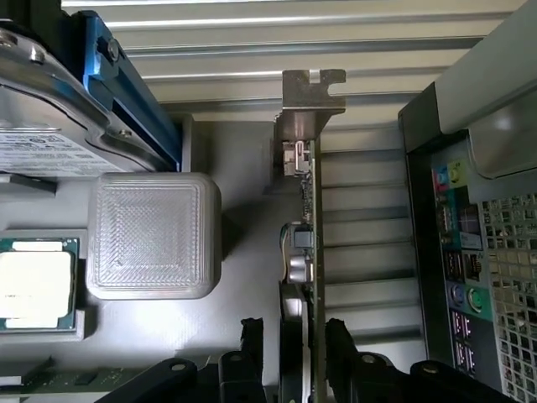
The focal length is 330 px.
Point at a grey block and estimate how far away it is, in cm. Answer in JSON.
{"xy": [153, 235], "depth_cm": 7.1}
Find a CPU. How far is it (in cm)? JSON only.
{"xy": [34, 286], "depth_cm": 18.9}
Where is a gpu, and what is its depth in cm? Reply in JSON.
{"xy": [313, 243], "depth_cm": 13.1}
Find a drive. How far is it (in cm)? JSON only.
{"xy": [43, 135], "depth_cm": 11.6}
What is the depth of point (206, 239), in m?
0.072
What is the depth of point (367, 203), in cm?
22.3
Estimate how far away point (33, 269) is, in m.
0.190
